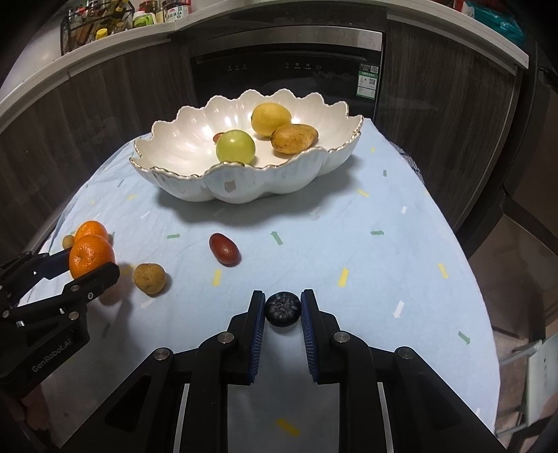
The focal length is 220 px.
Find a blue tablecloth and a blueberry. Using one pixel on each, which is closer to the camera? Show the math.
Blue tablecloth: at (383, 264), depth ≈ 15.9 cm
Blueberry: at (282, 309), depth ≈ 11.8 cm
Comparison: 11.8 < 15.9
Closer to the camera: blueberry
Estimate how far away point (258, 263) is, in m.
0.168
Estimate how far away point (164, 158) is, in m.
0.241
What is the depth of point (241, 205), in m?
0.214
